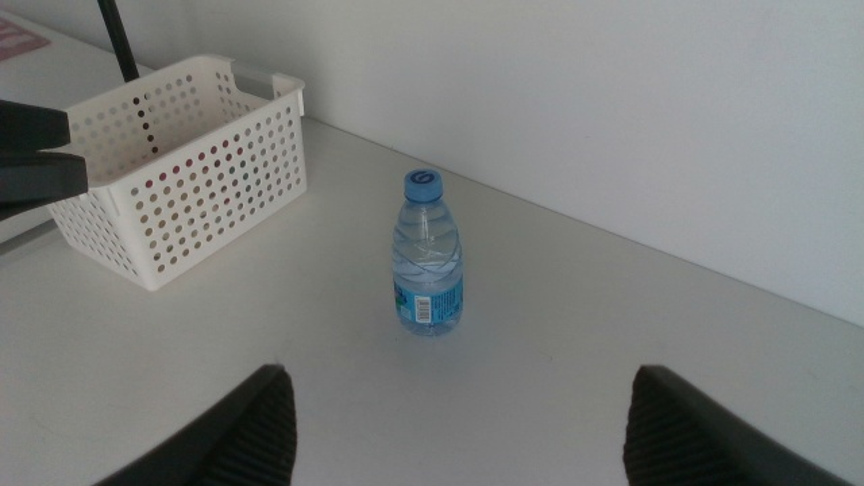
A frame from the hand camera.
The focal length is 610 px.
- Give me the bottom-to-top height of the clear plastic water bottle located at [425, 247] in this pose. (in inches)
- 6.6 inches
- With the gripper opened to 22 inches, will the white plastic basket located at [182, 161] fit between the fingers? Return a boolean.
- True
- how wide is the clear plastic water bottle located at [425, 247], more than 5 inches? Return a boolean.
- False
